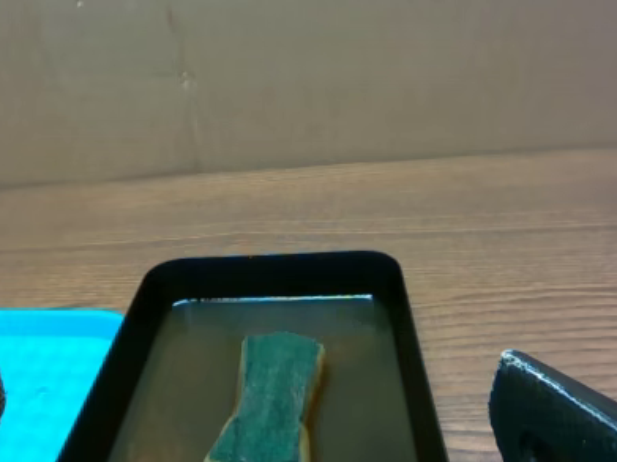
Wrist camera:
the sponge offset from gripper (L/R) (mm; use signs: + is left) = -10
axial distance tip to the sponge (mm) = 110
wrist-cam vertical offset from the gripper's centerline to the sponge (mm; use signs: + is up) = -154
